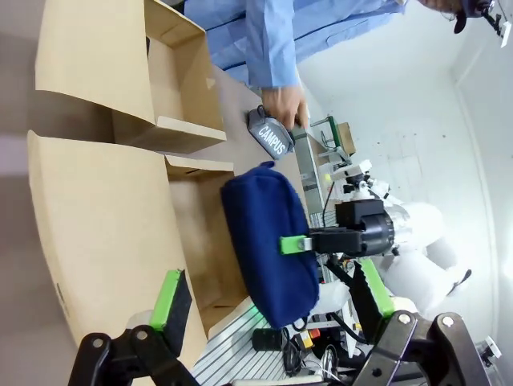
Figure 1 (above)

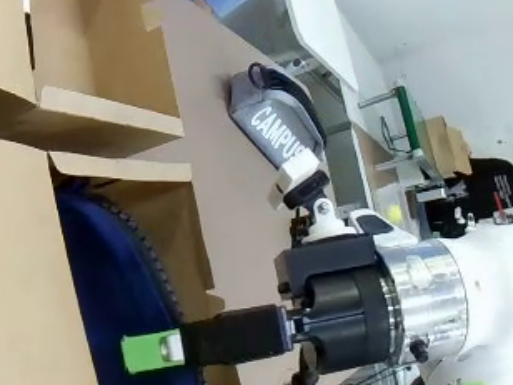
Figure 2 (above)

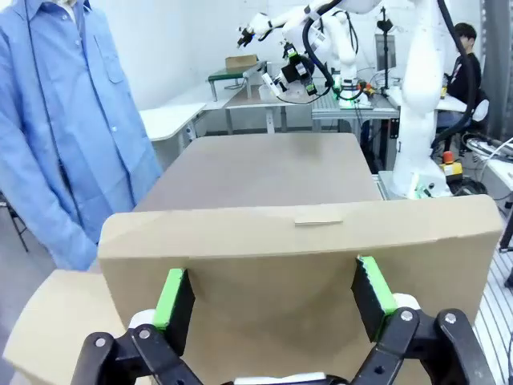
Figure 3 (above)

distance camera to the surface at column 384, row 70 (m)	2.10
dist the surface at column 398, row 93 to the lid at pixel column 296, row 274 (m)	2.31
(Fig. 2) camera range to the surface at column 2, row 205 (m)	0.29
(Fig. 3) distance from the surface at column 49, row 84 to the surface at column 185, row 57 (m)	2.98
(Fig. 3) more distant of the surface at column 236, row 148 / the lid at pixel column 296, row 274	surface at column 236, row 148
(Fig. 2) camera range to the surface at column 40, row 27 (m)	0.51
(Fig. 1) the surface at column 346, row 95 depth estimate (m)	3.51
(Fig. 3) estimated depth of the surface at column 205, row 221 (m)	0.15
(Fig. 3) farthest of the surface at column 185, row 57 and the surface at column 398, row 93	surface at column 185, row 57
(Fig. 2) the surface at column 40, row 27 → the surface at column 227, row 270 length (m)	0.36
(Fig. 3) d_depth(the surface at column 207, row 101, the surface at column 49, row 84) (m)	1.67
